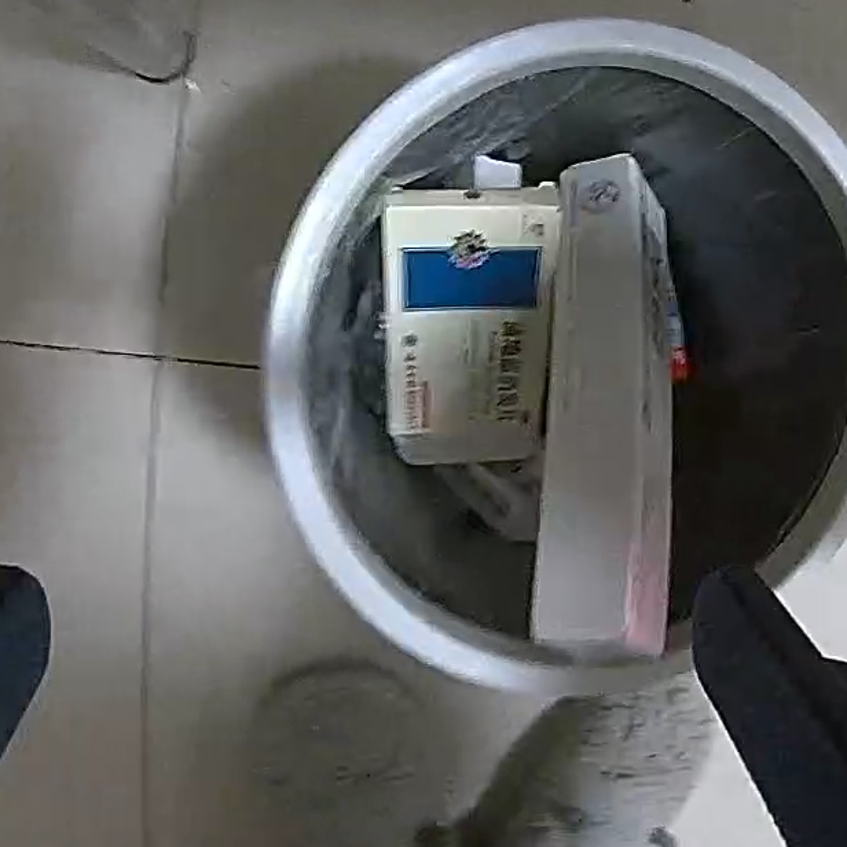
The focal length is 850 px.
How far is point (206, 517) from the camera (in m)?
0.536
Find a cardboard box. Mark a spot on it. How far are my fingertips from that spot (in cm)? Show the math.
Where the fingertips would meet: at (365, 554), depth ~ 13.1 cm
Cardboard box: at (469, 259), depth ~ 34.8 cm
Ahead = object depth - fingertip depth = 34.8 - 13.1 = 21.7 cm
Right of the fingertips ~ 4.3 cm
Down from the fingertips ~ -6.6 cm
Distance = sqrt(ahead**2 + right**2 + down**2) = sqrt(21.7**2 + 4.3**2 + (-6.6)**2) = 23.1 cm
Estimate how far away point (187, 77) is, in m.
0.513
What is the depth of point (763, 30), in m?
0.539
